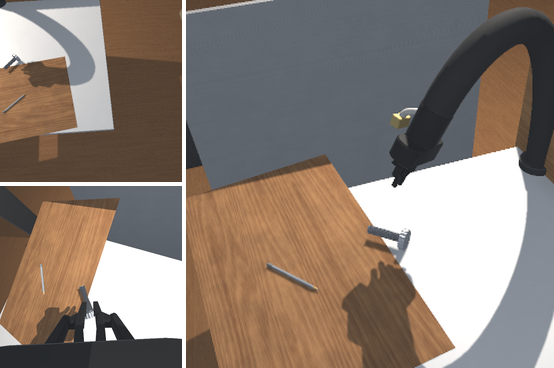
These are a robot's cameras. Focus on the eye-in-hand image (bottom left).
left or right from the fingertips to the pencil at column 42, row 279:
left
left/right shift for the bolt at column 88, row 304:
left: 3 millimeters
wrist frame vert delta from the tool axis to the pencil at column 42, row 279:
up: 7 millimeters
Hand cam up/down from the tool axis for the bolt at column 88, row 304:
down
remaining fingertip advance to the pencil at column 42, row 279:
207 millimeters
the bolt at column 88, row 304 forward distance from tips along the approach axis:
99 millimeters
